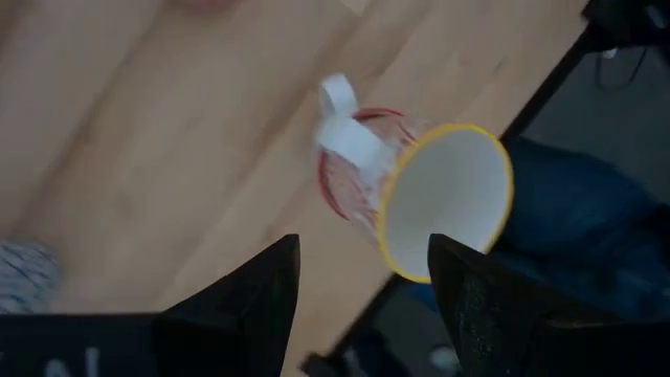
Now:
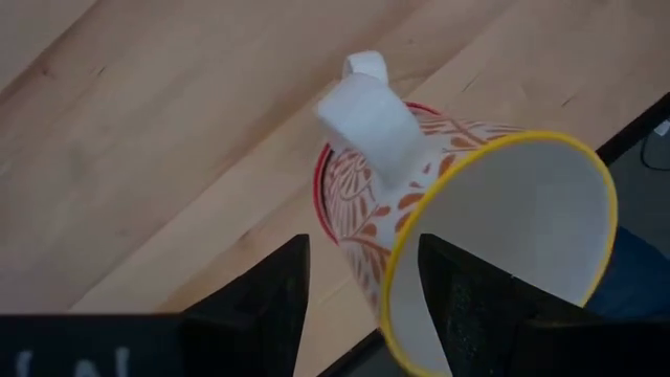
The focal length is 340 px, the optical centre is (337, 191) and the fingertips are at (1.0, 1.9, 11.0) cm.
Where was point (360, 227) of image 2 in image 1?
[357, 200]
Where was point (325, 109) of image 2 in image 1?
[324, 141]
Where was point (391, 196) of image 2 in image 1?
[371, 180]
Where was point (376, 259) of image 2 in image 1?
[374, 216]
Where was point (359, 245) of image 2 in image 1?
[360, 213]
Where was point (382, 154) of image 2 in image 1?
[361, 159]
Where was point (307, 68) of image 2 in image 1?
[291, 81]
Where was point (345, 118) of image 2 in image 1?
[338, 145]
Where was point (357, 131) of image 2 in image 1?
[344, 149]
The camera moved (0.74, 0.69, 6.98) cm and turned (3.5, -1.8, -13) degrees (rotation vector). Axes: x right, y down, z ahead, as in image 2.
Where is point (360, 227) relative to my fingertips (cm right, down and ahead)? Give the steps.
In image 1: (357, 200)
Lens distortion: small
With the camera's turn undone = (357, 200) rotated by (-3.5, 1.8, 13) degrees = (363, 226)
Parallax in x = 363 − 360 = 3 px, too small to triangulate
Depth by eye ≈ 11.5 cm
Right of the camera = (x − centre x) × depth / focal length = (360 − 337) × 11.5 / 340 = 0.8 cm
Down from the camera = (y − centre y) × depth / focal length = (227 − 191) × 11.5 / 340 = 1.2 cm
Offset = (right, down, depth) − fingertips = (0.8, 1.2, 11.5) − (1.0, 1.9, 11.0) = (-0.2, -0.7, 0.5) cm
Is that point where the fingertips would close? maybe
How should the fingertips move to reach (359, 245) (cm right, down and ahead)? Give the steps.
In image 1: (360, 213)
Lens distortion: small
With the camera's turn undone = (360, 213) rotated by (-3.5, 1.8, 13) degrees = (363, 240)
Parallax in y = 240 − 245 = -5 px, too small to triangulate
Depth by eye ≈ 11.4 cm
Right of the camera = (x − centre x) × depth / focal length = (359 − 337) × 11.4 / 340 = 0.7 cm
Down from the camera = (y − centre y) × depth / focal length = (245 − 191) × 11.4 / 340 = 1.8 cm
Offset = (right, down, depth) − fingertips = (0.7, 1.8, 11.4) − (1.0, 1.9, 11.0) = (-0.3, -0.1, 0.4) cm
Is that point where the fingertips would close? yes
